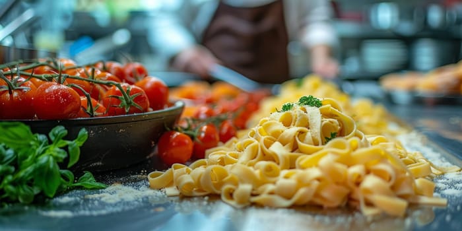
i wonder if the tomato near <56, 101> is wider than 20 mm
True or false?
true
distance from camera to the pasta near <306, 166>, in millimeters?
802 mm
